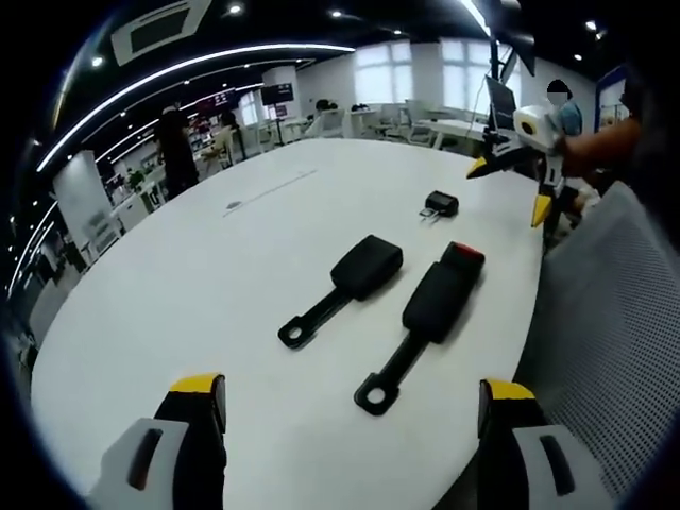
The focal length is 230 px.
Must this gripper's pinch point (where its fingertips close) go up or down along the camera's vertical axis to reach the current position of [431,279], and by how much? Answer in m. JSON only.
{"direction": "up", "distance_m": 0.049}

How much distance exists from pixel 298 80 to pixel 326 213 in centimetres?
533.0

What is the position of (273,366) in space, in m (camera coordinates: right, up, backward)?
(-0.071, -0.091, -0.192)

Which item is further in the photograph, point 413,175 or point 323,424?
point 413,175

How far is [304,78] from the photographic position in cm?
350.6

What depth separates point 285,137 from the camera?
284.1 centimetres

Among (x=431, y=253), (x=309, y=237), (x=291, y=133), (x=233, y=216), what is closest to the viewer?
(x=431, y=253)

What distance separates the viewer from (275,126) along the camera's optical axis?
278.8cm

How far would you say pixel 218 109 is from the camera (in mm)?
2930

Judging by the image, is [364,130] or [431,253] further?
[364,130]

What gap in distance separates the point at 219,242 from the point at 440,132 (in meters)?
2.364

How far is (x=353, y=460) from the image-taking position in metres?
0.127

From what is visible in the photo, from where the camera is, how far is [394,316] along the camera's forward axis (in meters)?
0.222

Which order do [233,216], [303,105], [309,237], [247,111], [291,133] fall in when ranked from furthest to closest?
[303,105] → [247,111] → [291,133] → [233,216] → [309,237]

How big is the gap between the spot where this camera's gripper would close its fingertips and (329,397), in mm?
74

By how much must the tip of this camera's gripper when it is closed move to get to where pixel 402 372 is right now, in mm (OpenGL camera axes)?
(41, -28, -59)

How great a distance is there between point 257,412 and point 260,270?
18.5 centimetres

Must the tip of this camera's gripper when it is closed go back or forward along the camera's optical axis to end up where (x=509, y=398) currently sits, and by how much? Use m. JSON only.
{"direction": "back", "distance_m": 0.047}

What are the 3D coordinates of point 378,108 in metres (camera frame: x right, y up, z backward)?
(0.533, 2.909, -3.291)

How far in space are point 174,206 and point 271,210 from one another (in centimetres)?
47.6

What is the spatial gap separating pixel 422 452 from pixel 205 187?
0.877 m

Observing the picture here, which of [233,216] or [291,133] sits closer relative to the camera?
[233,216]

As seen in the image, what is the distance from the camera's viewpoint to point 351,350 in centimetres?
19.9

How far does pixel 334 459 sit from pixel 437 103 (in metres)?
4.451

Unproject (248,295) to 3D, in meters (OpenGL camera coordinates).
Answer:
(-0.125, -0.032, -0.259)

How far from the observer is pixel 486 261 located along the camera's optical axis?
0.859 feet

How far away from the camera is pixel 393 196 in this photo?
407 mm
